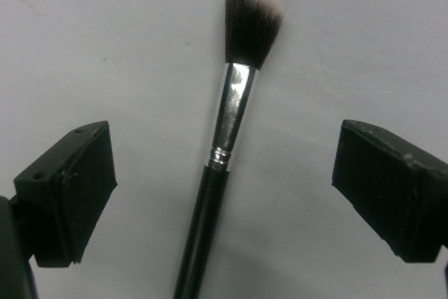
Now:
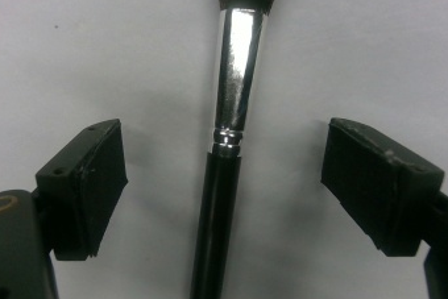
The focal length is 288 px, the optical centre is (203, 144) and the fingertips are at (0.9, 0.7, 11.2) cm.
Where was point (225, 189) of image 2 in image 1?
[214, 194]
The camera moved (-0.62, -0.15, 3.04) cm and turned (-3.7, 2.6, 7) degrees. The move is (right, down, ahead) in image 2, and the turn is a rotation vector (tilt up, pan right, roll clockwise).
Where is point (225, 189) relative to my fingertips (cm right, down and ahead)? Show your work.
Same point in image 1: (214, 194)
Lens distortion: small
With the camera's turn undone = (214, 194) rotated by (3.7, -2.6, -7) degrees = (206, 174)
Parallax in x = 206 − 225 = -19 px
Pixels from centre = 206 − 203 = 3 px
Depth = (focal length × move right − pixels from centre × move ahead) ÷ parallax = (288 × (-0.62) − 3 × 3.04) ÷ (-19) = (-178.56 − 9.12) ÷ (-19) = -187.68 ÷ (-19) = 9.9 cm
Right of the camera = (x − centre x) × depth ÷ focal length = (225 − 203) × 9.9 ÷ 288 = 0.8 cm
Down from the camera = (y − centre y) × depth ÷ focal length = (189 − 144) × 9.9 ÷ 288 = 1.5 cm
From the fingertips = (right, down, depth) − fingertips = (0.8, 1.5, 9.9) − (0.9, 0.7, 11.2) = (-0.1, 0.8, -1.3) cm
Between the fingers? yes
